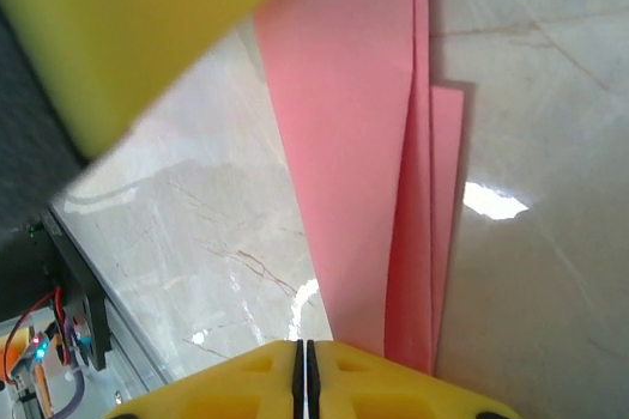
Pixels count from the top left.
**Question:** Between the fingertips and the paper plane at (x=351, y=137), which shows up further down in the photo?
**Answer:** the fingertips

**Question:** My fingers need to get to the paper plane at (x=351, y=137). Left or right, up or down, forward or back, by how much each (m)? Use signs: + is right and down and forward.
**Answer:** 0.008, -0.043, 0.013

